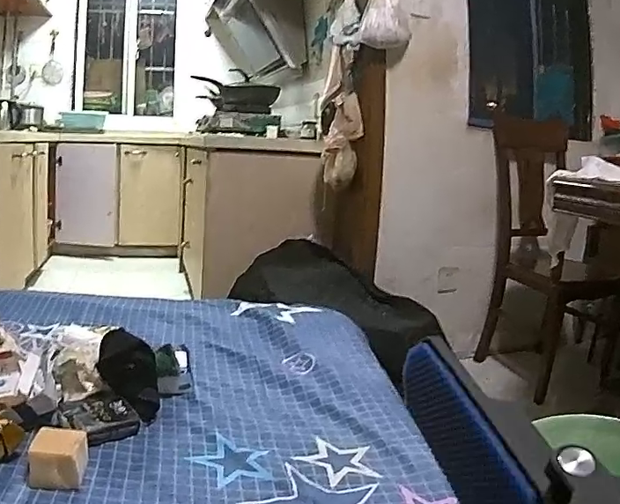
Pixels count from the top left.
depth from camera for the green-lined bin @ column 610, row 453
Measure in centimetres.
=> approximately 52.9 centimetres
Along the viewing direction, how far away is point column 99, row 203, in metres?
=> approximately 3.155 metres
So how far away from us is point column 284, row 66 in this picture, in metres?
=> approximately 2.583 metres
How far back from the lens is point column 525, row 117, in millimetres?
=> approximately 2026 millimetres
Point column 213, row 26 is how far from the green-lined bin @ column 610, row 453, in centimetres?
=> approximately 348.0 centimetres
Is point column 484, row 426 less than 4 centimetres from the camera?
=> no
